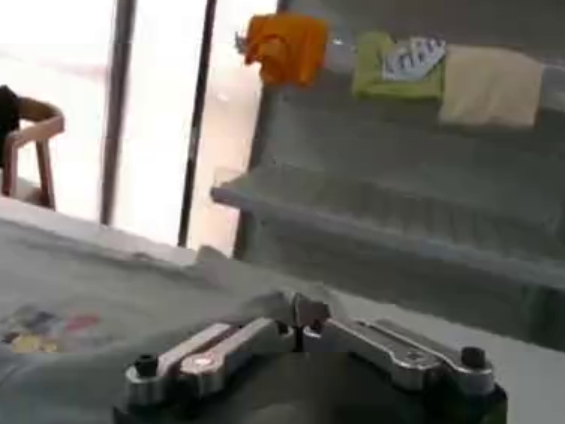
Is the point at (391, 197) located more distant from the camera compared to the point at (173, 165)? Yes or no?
no
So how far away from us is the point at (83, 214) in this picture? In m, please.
2.15
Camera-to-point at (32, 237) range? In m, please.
0.62
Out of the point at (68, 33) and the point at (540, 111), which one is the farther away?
point at (68, 33)
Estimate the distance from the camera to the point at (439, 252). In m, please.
1.10
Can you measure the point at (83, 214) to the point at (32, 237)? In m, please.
1.63
